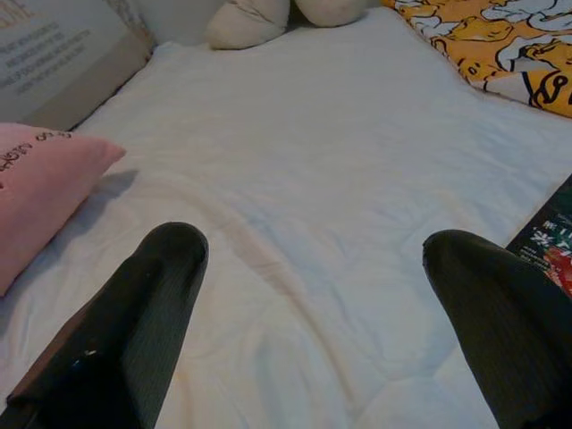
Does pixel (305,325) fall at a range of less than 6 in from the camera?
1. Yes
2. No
2

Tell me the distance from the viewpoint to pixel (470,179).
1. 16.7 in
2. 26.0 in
1

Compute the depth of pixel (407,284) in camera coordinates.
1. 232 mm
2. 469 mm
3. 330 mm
3

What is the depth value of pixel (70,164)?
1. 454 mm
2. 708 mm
1

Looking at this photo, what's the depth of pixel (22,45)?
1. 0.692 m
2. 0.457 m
1

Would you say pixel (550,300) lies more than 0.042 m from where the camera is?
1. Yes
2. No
1

